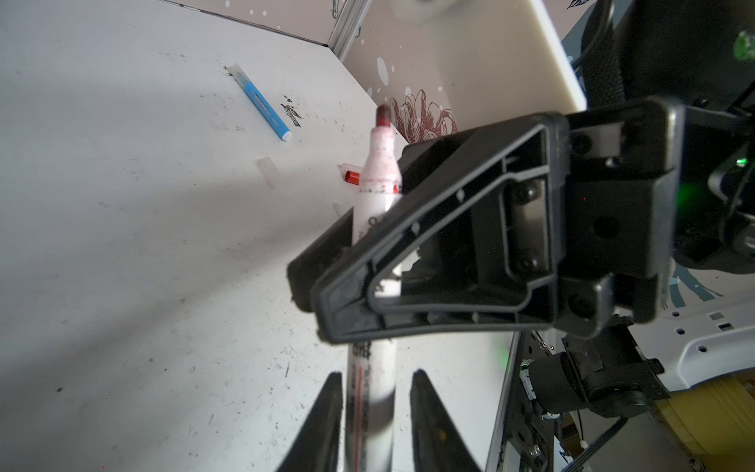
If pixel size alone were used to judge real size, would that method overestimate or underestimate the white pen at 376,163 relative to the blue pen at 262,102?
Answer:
overestimate
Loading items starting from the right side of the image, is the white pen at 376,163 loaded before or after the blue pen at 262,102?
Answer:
before
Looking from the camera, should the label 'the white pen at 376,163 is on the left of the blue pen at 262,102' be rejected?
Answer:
yes
